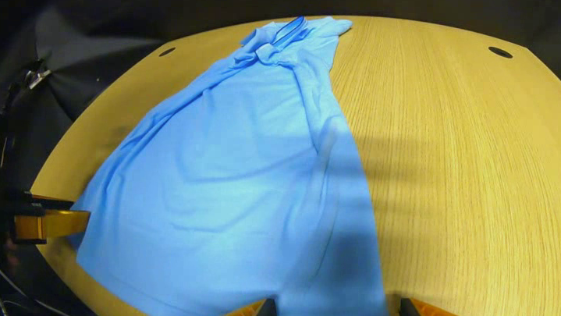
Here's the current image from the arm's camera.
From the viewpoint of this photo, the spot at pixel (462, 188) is sixteen centimetres away.
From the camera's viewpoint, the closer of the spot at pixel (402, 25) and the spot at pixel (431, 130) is the spot at pixel (431, 130).
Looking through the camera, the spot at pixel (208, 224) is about nineteen centimetres away.
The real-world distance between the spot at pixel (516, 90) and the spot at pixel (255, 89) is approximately thirty-seven centimetres.
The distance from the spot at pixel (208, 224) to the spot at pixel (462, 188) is twenty centimetres.
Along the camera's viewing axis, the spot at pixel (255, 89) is thirty-one centimetres out.
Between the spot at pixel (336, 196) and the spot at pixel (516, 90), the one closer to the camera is the spot at pixel (336, 196).
